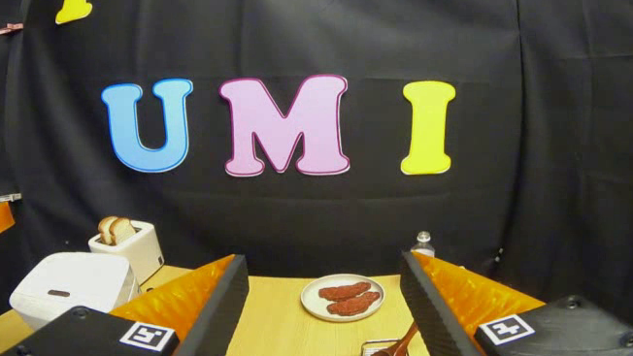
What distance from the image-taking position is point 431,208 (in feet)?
2.94

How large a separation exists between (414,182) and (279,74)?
0.52m

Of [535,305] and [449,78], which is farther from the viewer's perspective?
[449,78]

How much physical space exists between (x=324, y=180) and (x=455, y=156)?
15.69 inches

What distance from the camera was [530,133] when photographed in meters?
0.83

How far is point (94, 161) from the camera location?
817 mm

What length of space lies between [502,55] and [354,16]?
1.689 ft

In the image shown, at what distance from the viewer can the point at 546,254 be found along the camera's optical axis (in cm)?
75.8

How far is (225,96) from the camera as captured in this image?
0.81m

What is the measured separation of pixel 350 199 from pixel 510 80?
2.208ft

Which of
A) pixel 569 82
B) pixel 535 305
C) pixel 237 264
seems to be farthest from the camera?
pixel 569 82

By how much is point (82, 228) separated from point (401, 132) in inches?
43.47

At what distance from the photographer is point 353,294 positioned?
703mm

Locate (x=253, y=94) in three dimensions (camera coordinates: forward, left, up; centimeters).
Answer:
(80.8, 17.2, 25.4)

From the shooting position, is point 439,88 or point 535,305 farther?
point 439,88

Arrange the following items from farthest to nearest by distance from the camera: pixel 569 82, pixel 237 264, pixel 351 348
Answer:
pixel 569 82 > pixel 351 348 > pixel 237 264

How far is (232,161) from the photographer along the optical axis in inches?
33.52

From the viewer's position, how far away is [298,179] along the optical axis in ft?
2.85

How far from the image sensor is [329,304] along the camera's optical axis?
0.68 metres

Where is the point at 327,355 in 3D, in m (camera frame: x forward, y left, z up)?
(0.512, -0.020, -0.398)

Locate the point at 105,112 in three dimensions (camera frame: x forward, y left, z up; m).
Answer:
(0.786, 0.660, 0.197)

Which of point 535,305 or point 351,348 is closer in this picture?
point 535,305

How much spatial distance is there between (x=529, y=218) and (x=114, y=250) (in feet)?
3.91
